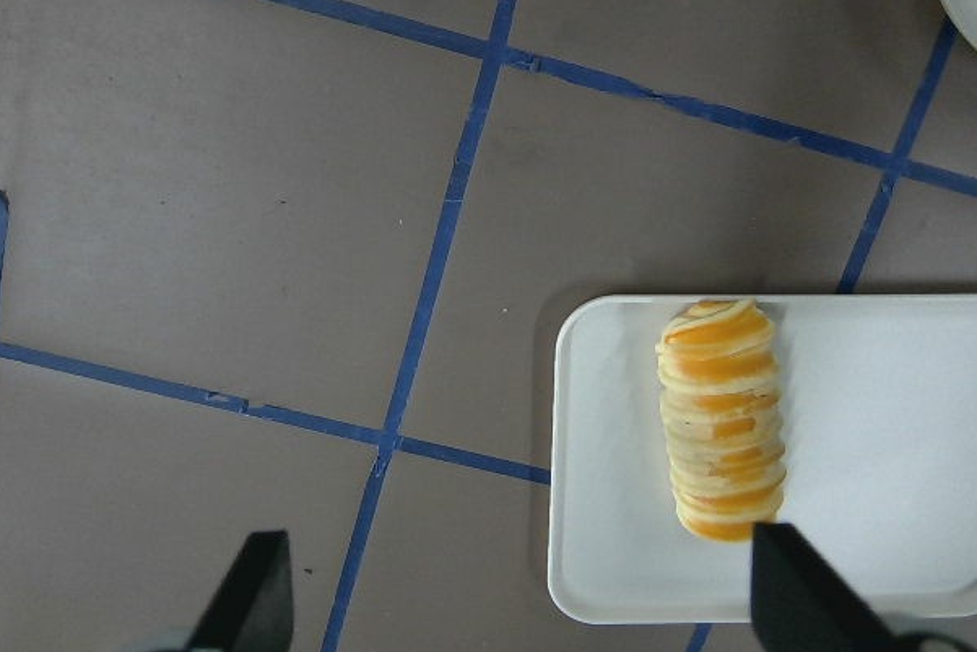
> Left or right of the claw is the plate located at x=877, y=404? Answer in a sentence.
I'd say right.
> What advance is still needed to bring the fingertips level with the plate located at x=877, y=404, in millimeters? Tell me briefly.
About 294 mm.
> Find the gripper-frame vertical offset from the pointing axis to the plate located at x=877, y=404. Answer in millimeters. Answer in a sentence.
Shift 56 mm down.
